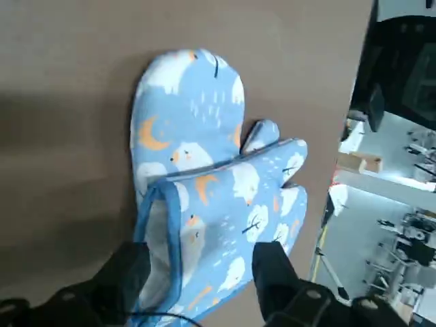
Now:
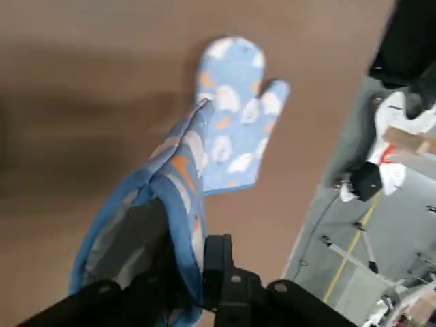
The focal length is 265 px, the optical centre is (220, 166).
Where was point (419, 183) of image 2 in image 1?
[358, 197]
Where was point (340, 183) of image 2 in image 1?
hidden
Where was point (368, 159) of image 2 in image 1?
hidden
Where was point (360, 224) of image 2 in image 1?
[318, 249]
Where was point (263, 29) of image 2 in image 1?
[237, 40]
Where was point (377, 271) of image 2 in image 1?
[347, 296]
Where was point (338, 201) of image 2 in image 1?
hidden
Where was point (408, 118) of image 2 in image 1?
[342, 140]
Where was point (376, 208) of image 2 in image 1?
[328, 230]
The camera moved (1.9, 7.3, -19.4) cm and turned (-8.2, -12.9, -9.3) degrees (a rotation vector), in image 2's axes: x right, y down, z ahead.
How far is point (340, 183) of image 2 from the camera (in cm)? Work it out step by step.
In image 1: hidden, so can't triangulate
Depth by eye ≈ 203.1 cm
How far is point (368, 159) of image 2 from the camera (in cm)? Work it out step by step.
In image 1: hidden, so can't triangulate
Depth by eye ≈ 195.1 cm
